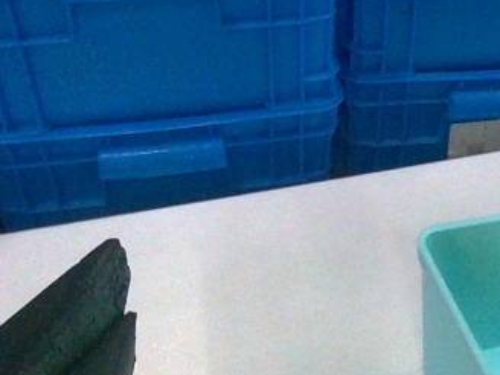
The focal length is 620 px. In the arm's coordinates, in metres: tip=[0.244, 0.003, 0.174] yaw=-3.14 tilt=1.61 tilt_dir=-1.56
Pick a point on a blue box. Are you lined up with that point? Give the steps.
Blue box: pixel (458, 264)
Where the gripper would land if lowered vertically: below the picture
Gap right in the picture ~ 0.060 m
Gap up in the picture ~ 0.179 m
Picture right, in the arm's axes = (cos(yaw), sin(yaw)) = (cos(-3.14), sin(-3.14)) = (-1.000, -0.002)
Picture up, in the arm's axes = (-sin(yaw), cos(yaw)) = (0.002, -1.000)
Move = gap right * picture right + gap up * picture up = 0.060 * (-1.000, -0.002) + 0.179 * (0.002, -1.000) = (-0.060, -0.179) m
New position = tip + move = (0.244, 0.003) + (-0.060, -0.179) = (0.184, -0.176) m
Distance to move = sqrt((-0.060)**2 + (-0.179)**2) = 0.189 m
Lined up (within 0.02 m)? 0.189 >= 0.02, so no
